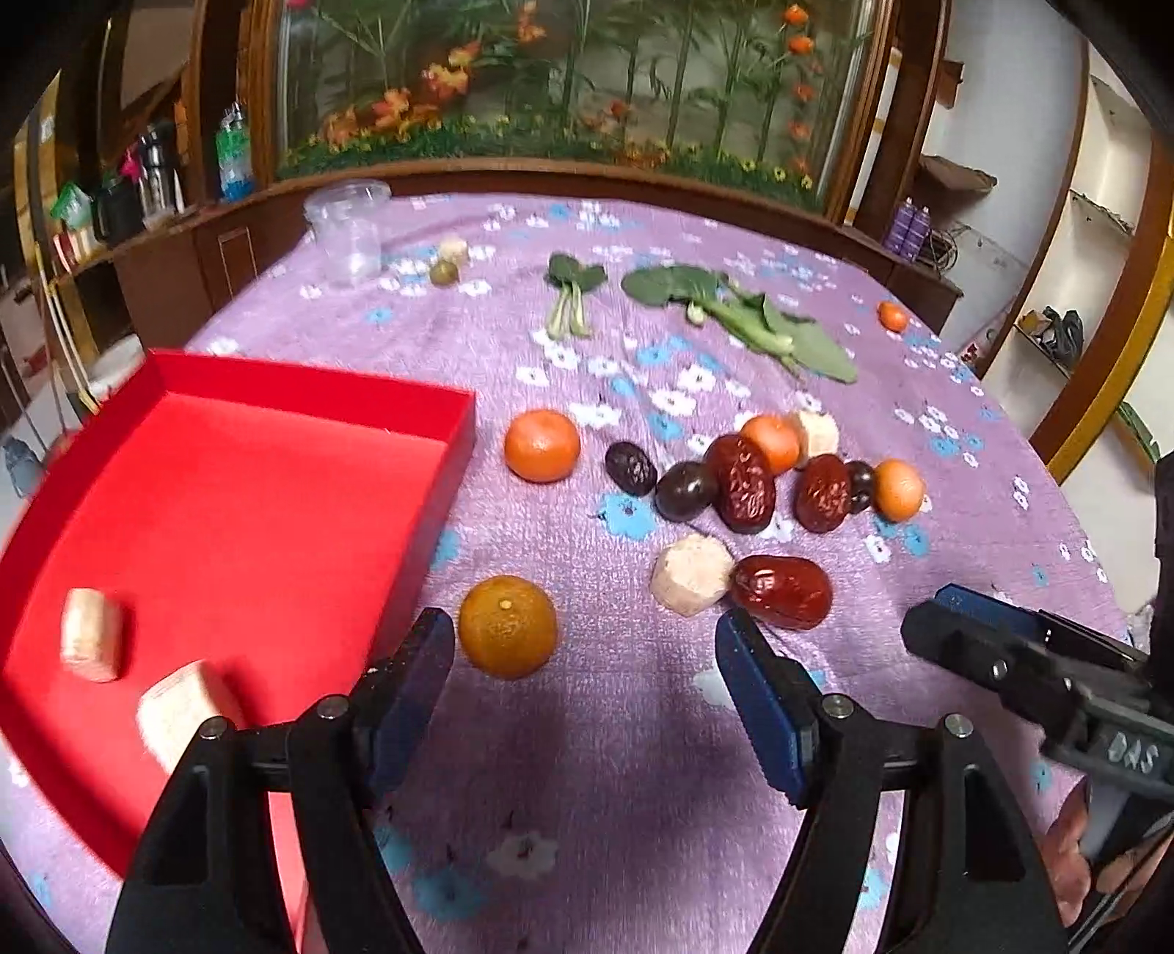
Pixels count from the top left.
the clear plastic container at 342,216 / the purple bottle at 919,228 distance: 64.6 in
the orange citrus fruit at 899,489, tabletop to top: 1.2 in
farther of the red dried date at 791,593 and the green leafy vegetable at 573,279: the green leafy vegetable
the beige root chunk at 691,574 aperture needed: 1.1 in
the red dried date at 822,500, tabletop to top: 1.0 in
